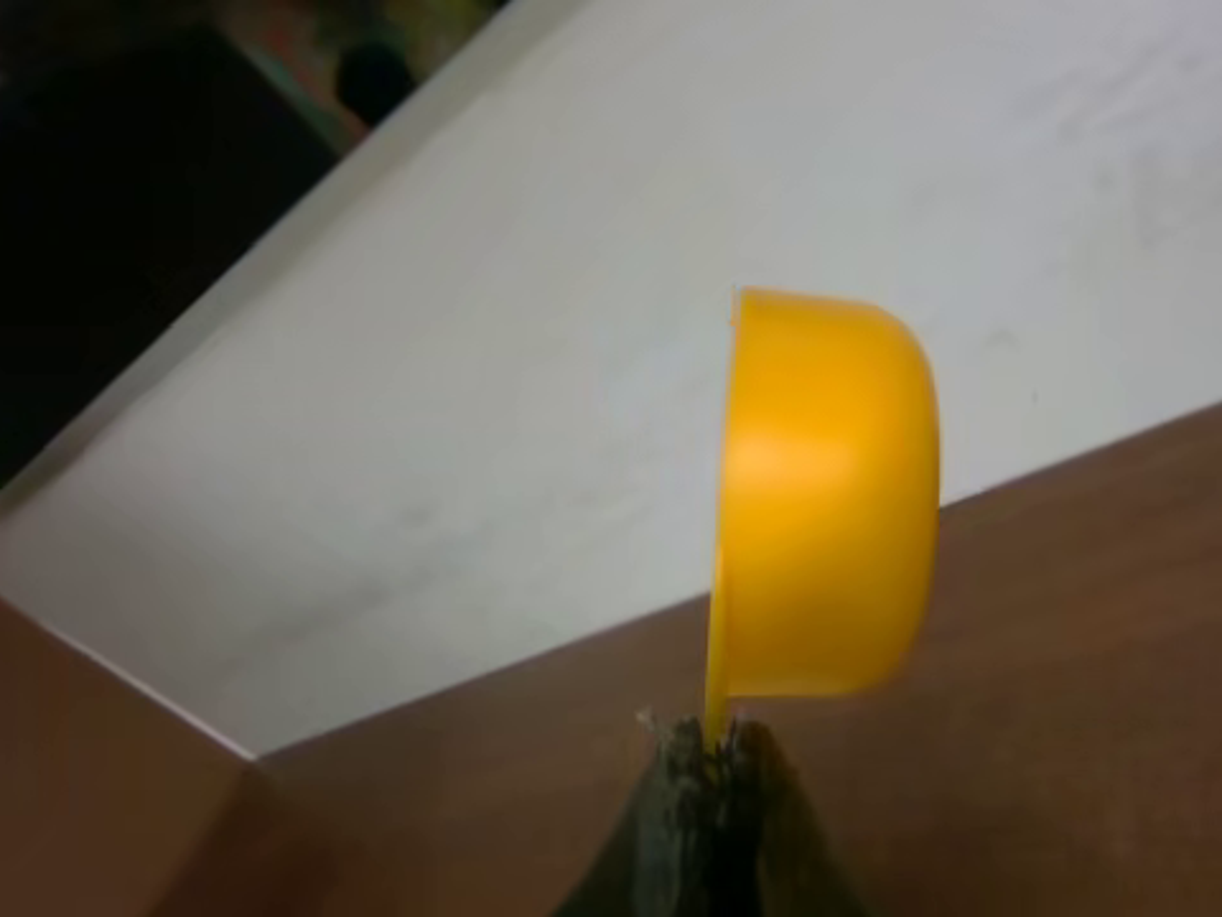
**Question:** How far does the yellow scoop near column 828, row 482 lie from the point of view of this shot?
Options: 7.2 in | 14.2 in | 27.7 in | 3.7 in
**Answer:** 3.7 in

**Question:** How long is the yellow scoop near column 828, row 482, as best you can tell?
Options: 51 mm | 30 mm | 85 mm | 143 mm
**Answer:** 51 mm

